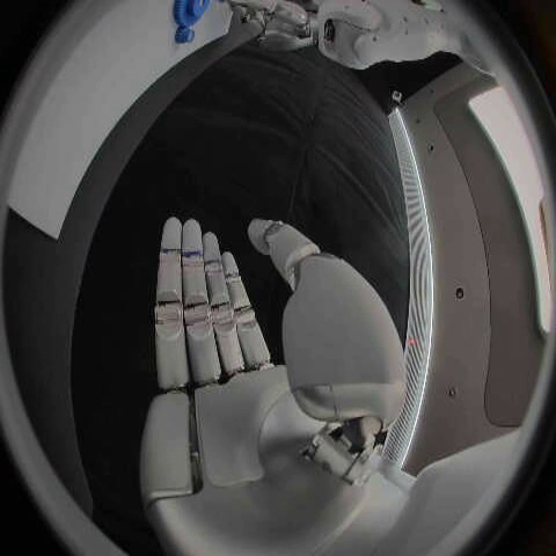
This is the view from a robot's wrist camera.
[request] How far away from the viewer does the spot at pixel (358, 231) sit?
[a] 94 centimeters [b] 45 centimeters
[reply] [a]
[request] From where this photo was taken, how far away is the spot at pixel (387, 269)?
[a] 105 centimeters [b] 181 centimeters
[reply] [a]
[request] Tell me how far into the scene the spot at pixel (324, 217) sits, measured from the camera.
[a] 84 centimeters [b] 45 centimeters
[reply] [a]
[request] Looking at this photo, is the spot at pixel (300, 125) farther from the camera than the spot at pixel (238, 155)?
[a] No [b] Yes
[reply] [b]
